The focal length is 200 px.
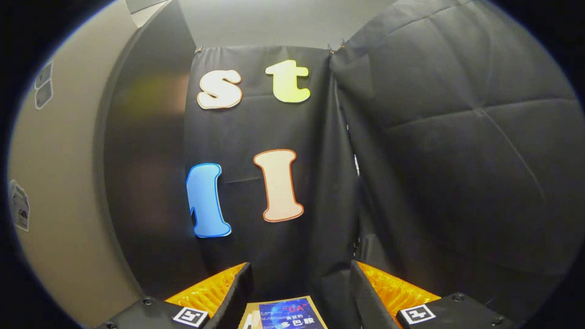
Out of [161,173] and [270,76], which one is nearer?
[161,173]

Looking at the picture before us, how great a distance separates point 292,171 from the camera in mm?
789

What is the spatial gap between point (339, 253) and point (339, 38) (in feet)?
4.261

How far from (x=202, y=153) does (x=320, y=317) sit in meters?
0.745

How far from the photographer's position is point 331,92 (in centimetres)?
87.7

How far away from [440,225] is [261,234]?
0.624 metres

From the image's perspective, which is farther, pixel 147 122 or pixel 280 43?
pixel 280 43

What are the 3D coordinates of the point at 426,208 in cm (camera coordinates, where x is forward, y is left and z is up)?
(42.2, -35.2, -12.2)

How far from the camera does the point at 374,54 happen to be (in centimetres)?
56.5

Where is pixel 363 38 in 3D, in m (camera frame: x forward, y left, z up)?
(0.624, -0.278, 0.603)

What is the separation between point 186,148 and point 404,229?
31.95 inches

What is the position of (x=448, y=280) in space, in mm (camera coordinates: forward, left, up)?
(299, -401, -325)

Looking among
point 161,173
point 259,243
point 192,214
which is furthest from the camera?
point 259,243

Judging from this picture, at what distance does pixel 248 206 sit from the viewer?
0.723 meters

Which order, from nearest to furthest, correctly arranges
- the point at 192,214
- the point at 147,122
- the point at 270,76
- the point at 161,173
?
the point at 147,122 < the point at 161,173 < the point at 192,214 < the point at 270,76

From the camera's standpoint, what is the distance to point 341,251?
0.743 metres

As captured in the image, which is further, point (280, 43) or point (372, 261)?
point (280, 43)

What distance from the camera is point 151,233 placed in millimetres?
271

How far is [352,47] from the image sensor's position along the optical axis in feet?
2.380

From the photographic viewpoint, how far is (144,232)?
0.251m

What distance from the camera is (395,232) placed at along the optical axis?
53.9 cm

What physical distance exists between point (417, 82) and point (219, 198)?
0.769 metres

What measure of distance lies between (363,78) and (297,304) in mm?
928
